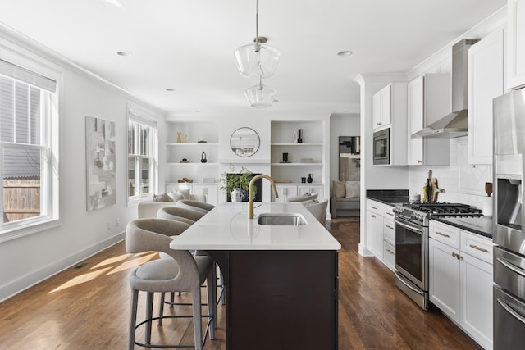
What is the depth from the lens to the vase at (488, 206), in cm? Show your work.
Opposite edges: (487, 196), (487, 217)
Real size across the line of sight ≈ 16.9 cm
Size in the image = 217 - 196 = 21 px
Focal length ≈ 350 px
Depth = focal length × real size / size in the image = 350 × 16.9 / 21 = 281.7 cm
